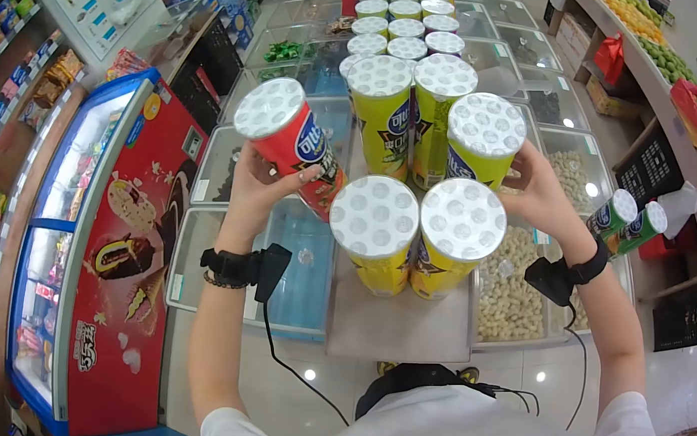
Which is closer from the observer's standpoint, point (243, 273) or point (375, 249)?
point (375, 249)

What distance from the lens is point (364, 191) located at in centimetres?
25.5

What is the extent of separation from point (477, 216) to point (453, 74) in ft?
0.557

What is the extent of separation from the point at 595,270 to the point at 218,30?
236.7cm

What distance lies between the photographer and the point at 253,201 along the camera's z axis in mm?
311

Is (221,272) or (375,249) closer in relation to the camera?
(375,249)

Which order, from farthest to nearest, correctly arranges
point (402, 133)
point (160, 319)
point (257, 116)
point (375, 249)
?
point (160, 319) → point (402, 133) → point (257, 116) → point (375, 249)

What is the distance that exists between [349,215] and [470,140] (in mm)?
119

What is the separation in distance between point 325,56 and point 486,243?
3.275ft

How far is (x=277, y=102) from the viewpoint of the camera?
0.258m

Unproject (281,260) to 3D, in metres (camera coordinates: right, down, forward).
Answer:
(-0.079, 0.050, 0.355)

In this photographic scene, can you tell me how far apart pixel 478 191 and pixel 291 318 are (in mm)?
632

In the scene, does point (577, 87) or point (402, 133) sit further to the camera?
point (577, 87)

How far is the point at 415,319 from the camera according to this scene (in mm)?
403

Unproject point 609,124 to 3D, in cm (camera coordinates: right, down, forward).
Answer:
(201.1, -73.3, 164.7)

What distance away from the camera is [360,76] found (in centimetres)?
31.3

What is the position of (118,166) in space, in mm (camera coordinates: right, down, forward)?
(-1034, -230, 1082)

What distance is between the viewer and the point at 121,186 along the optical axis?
1.103 meters

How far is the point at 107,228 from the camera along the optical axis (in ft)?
3.369

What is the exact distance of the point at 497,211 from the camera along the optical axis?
0.751 feet

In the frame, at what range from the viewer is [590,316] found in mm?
267

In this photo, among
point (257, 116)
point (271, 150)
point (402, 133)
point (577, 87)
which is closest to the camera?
point (257, 116)

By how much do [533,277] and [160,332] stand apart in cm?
164.0
